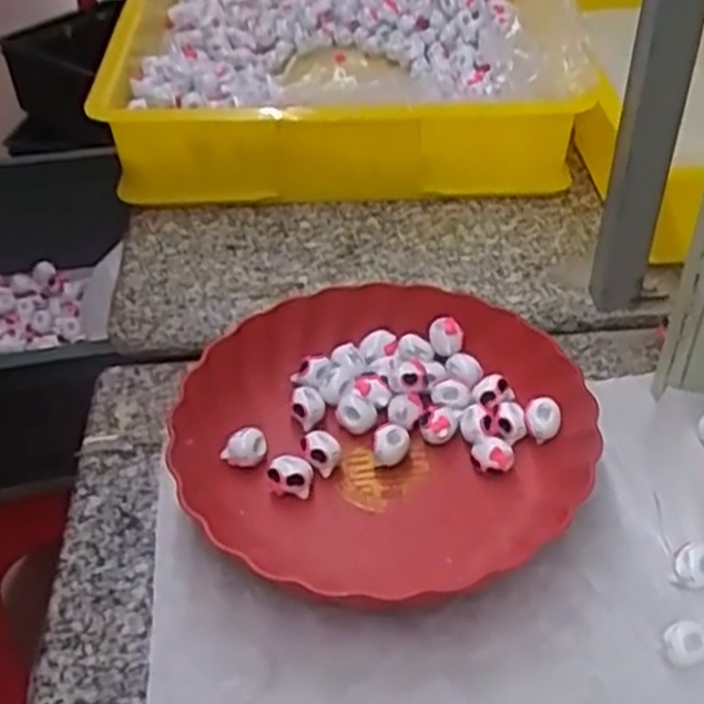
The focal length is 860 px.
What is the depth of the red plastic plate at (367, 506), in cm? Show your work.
Edges: (166, 443), (602, 443)
Actual size ~ 26.6 cm
Size in the image = 602 - 166 = 436 px
Depth = focal length * actual size / size in the image = 860 * 26.6 / 436 = 52.5 cm
